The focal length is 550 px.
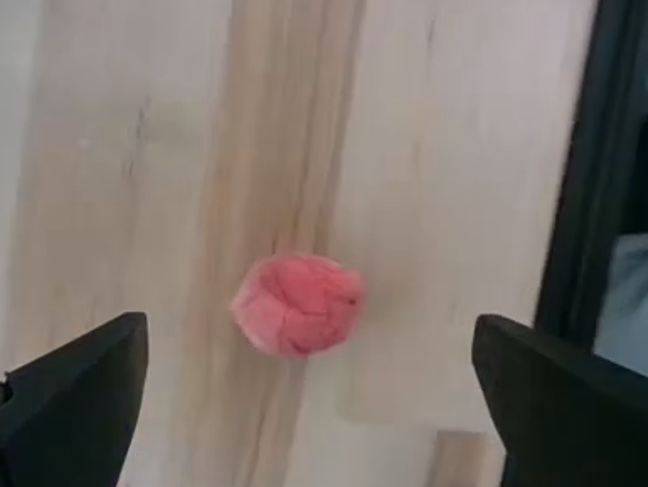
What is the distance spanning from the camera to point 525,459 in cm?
9.4

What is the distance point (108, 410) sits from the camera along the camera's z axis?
0.08 metres

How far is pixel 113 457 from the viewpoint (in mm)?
86

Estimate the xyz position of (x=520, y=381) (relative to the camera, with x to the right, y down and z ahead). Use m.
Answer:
(0.032, 0.023, 0.095)

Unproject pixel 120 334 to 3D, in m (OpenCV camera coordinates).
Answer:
(-0.035, 0.015, 0.090)

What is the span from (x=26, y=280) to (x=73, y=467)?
3.88 inches

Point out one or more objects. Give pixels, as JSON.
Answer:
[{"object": "small pink-red berry", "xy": [295, 304]}]

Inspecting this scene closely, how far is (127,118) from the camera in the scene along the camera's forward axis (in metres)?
0.16

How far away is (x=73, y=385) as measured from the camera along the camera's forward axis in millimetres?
70

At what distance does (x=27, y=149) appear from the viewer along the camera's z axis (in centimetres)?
14.9

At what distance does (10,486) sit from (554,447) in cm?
7.6

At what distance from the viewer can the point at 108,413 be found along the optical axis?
83 mm

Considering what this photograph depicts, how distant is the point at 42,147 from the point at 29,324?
5.2 cm

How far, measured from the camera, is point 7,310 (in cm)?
15.1
